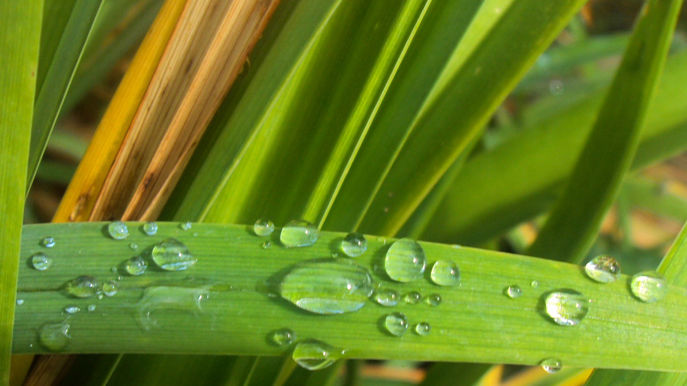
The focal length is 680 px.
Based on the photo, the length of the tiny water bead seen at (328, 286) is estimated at 1 centimetre.
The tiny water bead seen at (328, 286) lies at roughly 8 centimetres from the camera.
